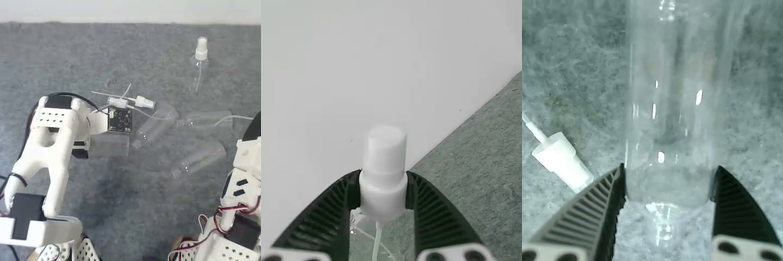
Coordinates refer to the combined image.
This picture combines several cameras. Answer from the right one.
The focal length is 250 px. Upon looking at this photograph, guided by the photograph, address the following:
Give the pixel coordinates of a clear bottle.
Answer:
[672,109]

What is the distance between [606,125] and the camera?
0.497 ft

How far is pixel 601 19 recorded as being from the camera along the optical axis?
12.7 cm

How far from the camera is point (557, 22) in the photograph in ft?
0.419

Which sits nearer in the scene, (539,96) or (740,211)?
(740,211)

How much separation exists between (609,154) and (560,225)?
0.259 ft

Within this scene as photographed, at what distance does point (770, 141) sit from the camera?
0.512 feet

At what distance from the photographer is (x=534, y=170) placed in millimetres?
171

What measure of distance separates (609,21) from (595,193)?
0.086m

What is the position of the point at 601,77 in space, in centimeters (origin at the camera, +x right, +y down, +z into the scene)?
(-2.9, -3.0, 13.9)

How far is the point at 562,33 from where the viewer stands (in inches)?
5.12

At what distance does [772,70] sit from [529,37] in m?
0.134

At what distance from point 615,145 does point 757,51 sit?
99 mm

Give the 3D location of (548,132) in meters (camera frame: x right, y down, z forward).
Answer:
(-0.065, 0.001, 0.156)

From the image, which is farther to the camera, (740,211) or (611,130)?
(611,130)

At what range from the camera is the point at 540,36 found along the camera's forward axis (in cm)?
13.2

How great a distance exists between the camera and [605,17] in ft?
0.414
